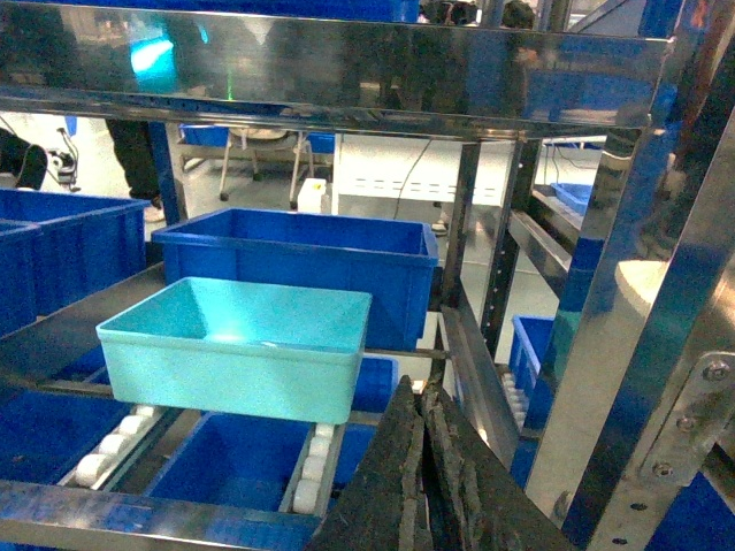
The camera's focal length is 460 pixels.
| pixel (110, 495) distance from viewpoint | 17.5 inches. |
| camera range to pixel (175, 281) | 31.3 inches. |
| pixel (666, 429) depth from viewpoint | 12.7 inches. |
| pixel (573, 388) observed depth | 11.2 inches. |
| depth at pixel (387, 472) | 2.7 inches. |
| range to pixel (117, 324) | 23.3 inches. |
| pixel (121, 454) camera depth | 20.0 inches. |
